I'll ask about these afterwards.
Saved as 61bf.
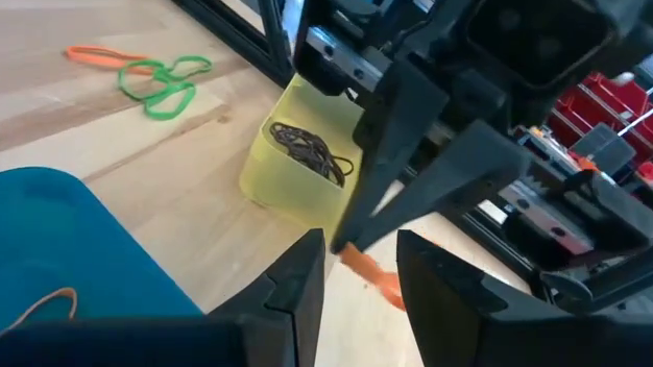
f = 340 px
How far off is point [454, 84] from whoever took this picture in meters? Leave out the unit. 0.152
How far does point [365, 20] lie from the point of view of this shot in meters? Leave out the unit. 0.162
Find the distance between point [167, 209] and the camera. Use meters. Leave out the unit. 0.257
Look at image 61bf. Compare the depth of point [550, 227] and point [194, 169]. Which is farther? point [194, 169]
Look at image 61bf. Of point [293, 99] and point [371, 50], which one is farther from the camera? point [293, 99]
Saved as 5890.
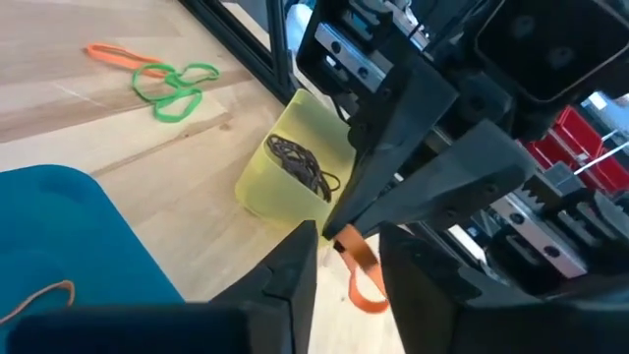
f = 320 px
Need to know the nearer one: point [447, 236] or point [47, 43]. point [47, 43]
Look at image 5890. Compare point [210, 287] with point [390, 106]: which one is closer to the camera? point [390, 106]
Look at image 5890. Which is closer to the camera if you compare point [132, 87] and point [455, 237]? point [132, 87]
